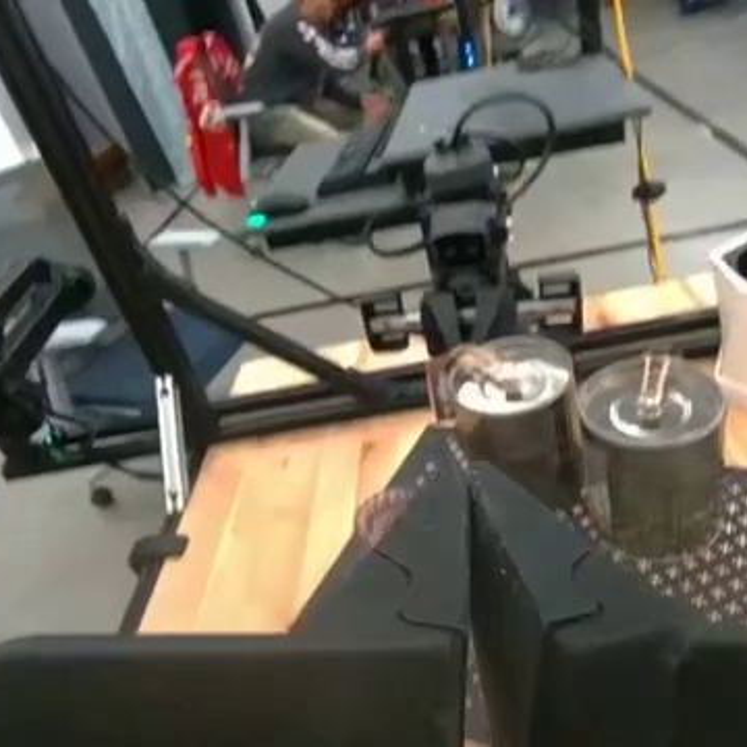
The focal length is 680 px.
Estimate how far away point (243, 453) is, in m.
0.798
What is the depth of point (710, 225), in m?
2.654
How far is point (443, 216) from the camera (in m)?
0.541
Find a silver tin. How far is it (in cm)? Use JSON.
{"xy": [648, 401], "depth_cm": 36.3}
